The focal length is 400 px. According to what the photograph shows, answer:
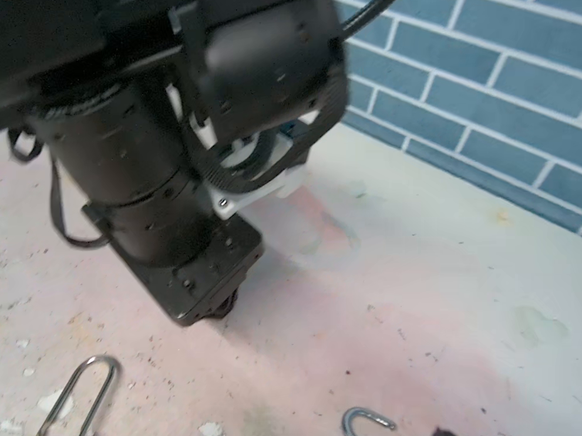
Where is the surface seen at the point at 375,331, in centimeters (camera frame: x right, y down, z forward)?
(6.5, 8.6, 32.6)

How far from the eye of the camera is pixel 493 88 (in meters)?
0.480

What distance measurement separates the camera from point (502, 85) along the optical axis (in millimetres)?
473

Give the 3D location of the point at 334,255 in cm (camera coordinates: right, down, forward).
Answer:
(3.9, 3.4, 38.0)

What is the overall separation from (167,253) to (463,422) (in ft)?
0.755

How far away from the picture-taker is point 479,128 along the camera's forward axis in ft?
1.665

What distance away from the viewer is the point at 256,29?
140 mm

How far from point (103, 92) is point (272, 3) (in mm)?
65

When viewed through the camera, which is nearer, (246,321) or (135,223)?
(135,223)

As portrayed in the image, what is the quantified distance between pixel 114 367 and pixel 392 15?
475 mm

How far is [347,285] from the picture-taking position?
35.6cm

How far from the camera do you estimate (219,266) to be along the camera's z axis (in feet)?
0.701

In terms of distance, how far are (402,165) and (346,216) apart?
5.15 inches

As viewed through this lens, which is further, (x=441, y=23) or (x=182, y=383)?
(x=441, y=23)

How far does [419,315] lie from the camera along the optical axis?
34.6 cm

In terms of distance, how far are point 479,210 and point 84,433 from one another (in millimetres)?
430

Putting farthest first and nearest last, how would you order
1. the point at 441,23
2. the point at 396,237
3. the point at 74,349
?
the point at 441,23 → the point at 396,237 → the point at 74,349

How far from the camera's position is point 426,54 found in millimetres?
504

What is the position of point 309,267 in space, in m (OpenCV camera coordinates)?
(0.015, 0.043, 0.363)

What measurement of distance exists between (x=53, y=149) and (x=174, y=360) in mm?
179

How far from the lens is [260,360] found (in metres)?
0.288

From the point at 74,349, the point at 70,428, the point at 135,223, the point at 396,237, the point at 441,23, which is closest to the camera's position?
the point at 135,223

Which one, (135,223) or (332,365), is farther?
(332,365)
